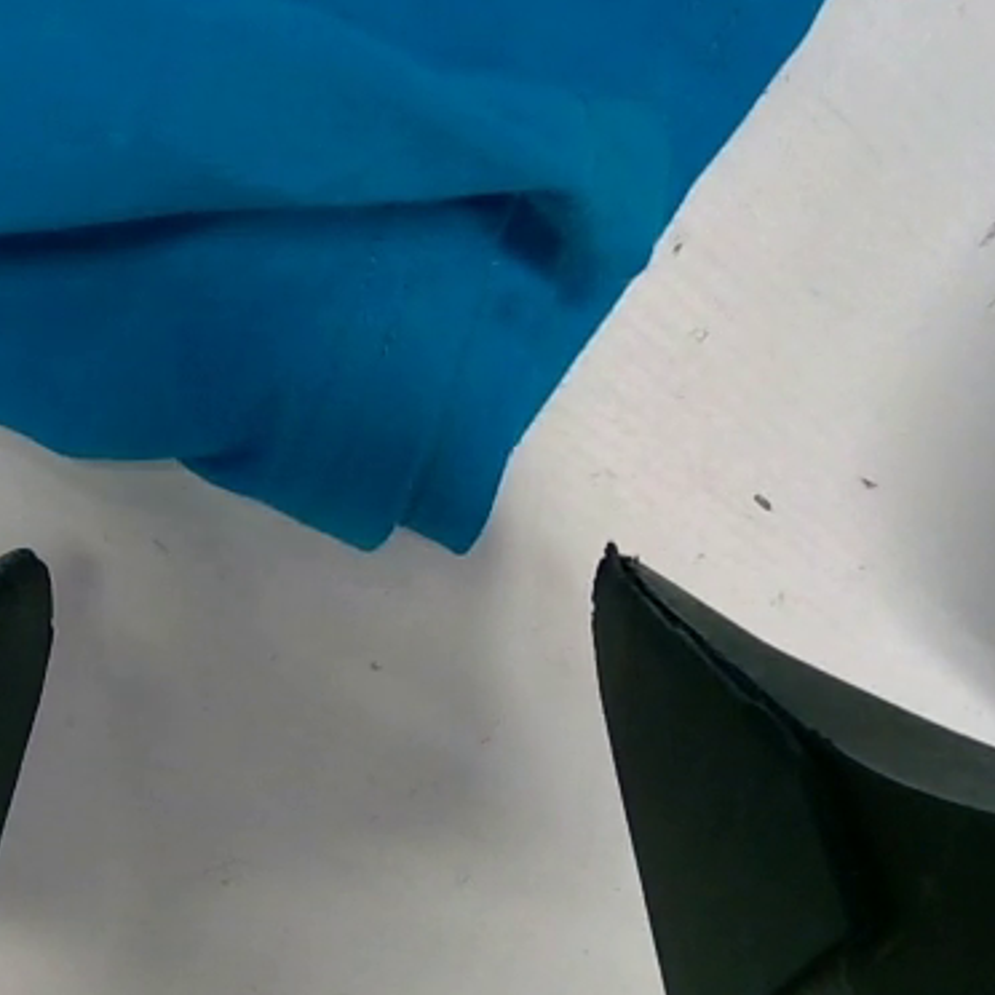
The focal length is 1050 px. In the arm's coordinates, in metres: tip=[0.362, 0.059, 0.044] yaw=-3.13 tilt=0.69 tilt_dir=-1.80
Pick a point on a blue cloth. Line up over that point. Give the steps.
Blue cloth: pixel (242, 140)
Spot straight below the gripper: (297, 527)
Gap right in the picture ≈ -0.008 m
Gap up in the picture ≈ 0.061 m
Picture right, in the arm's axes = (cos(yaw), sin(yaw)) = (cos(-3.13), sin(-3.13)) = (-1.000, -0.012)
Picture up, in the arm's axes = (-sin(yaw), cos(yaw)) = (0.012, -1.000)
Move = gap right × picture right + gap up × picture up = -0.008 × (-1.000, -0.012) + 0.061 × (0.012, -1.000) = (0.009, -0.061) m
Goal = tip + move = (0.362, 0.059) + (0.009, -0.061) = (0.371, -0.002) m
Distance to move = √(0.009² + (-0.061)²) = 0.062 m
Lined up already (within 0.02 m)? 0.062 ≥ 0.02, so no
